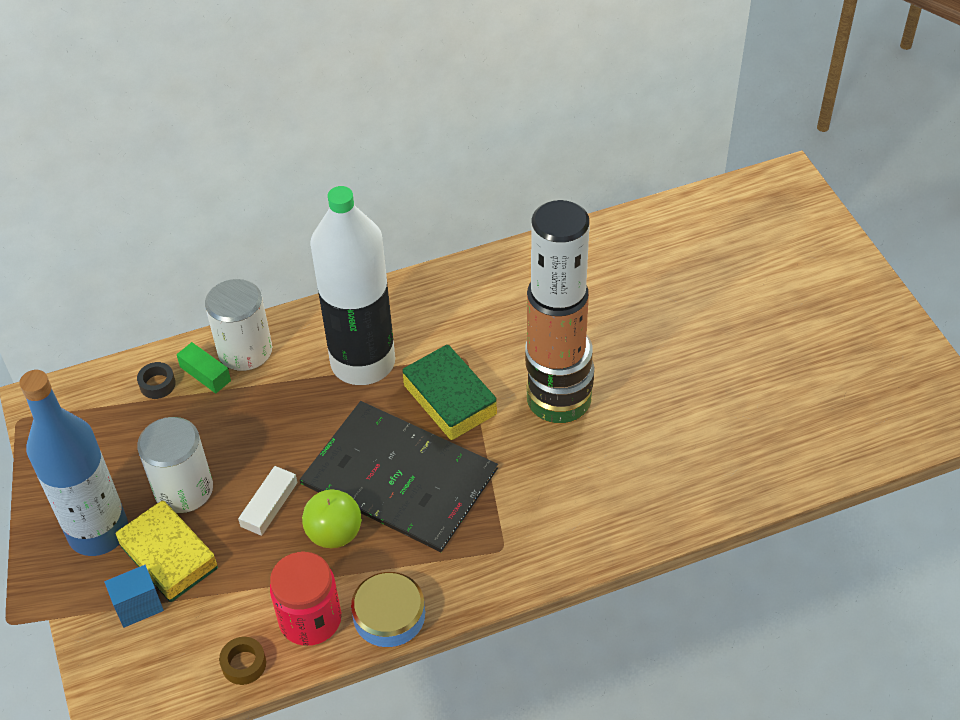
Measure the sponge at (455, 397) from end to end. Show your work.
Physical span ≈ 12.0 cm
Opposite edges: (421, 358), (478, 424)
Span in pixels = √((478 − 421)² + (424 − 358)²) = 87 px
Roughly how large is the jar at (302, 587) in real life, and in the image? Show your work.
Physical span ≈ 11.2 cm
Opposite edges: (295, 553), (314, 644)
Span in pixels = √((314 − 295)² + (644 − 553)²) = 93 px
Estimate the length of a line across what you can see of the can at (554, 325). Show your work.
Physical span ≈ 7.1 cm
Opposite edges: (527, 324), (586, 327)
Span in pixels = √((586 − 527)² + (327 − 324)²) = 59 px
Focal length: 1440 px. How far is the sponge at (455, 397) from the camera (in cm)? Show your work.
Depth = focal length × physical span / span in pixels = 1440 × 12.0 / 87 = 198.6 cm
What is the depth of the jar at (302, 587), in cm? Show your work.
Depth = focal length × physical span / span in pixels = 1440 × 11.2 / 93 = 173.4 cm
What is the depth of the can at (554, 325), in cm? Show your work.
Depth = focal length × physical span / span in pixels = 1440 × 7.1 / 59 = 173.3 cm
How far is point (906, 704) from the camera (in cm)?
247.5
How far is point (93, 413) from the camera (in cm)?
190.0
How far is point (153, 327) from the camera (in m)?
2.273
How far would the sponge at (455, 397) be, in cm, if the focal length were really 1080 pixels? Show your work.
Depth = focal length × physical span / span in pixels = 1080 × 12.0 / 87 = 149.0 cm
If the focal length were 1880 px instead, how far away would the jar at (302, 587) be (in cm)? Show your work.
Depth = focal length × physical span / span in pixels = 1880 × 11.2 / 93 = 226.4 cm
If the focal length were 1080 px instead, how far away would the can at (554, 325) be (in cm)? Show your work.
Depth = focal length × physical span / span in pixels = 1080 × 7.1 / 59 = 130.0 cm
